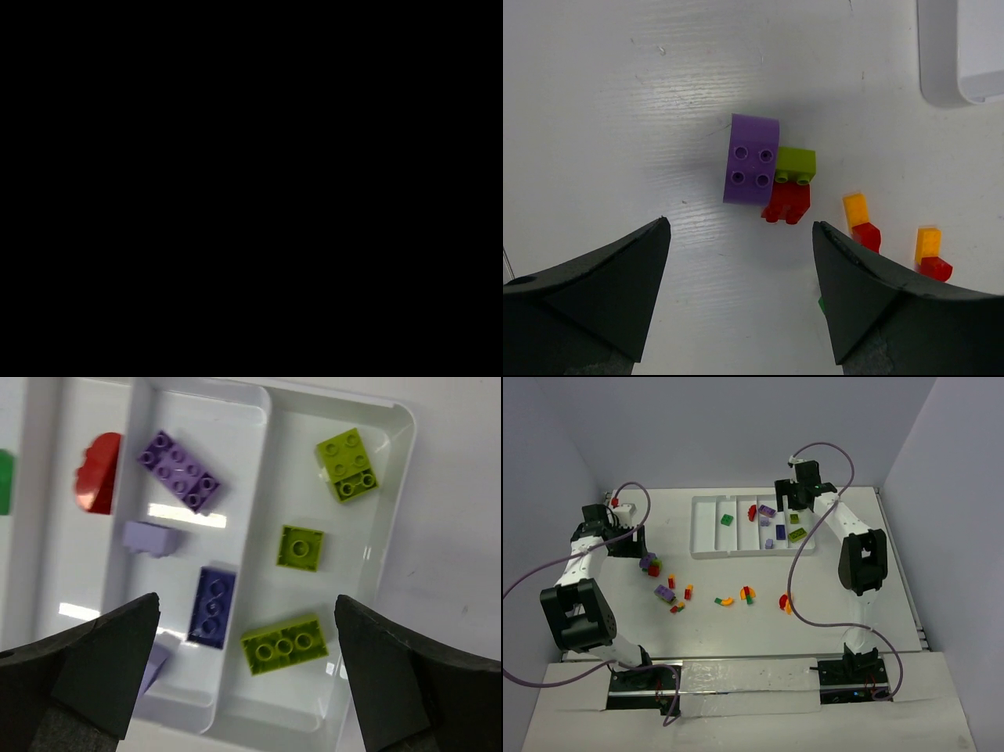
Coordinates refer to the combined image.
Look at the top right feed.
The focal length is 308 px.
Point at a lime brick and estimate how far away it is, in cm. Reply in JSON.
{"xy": [795, 164], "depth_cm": 21.8}
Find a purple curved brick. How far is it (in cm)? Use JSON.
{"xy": [752, 160], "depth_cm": 19.7}
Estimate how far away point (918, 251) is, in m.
0.274
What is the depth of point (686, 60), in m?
0.225
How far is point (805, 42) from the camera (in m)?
0.229
